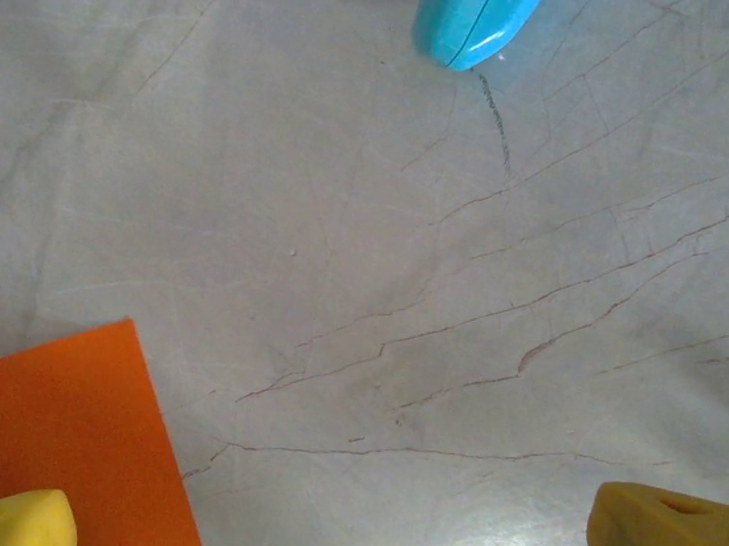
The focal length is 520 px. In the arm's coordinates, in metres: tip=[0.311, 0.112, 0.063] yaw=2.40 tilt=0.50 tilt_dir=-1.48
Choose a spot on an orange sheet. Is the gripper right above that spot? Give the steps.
Orange sheet: pixel (60, 414)
Spot straight below the gripper: (401, 425)
Gap right in the picture ≈ -0.128 m
Gap up in the picture ≈ -0.011 m (measured parallel to the ground, though from here the point appears above the landing spot)
Picture right, in the arm's axes = (cos(yaw), sin(yaw)) = (cos(2.40), sin(2.40)) = (-0.737, 0.675)
Picture up, in the arm's axes = (-sin(yaw), cos(yaw)) = (-0.675, -0.737)
Move = gap right · picture right + gap up · picture up = -0.128 · (-0.737, 0.675) + (-0.011) · (-0.675, -0.737) = (0.102, -0.078) m
Target = tip + move = (0.311, 0.112) + (0.102, -0.078) = (0.413, 0.034) m
Length of the move = √(0.102² + (-0.078)²) = 0.128 m
Lined up (within 0.02 m)? 0.128 ≥ 0.02, so no
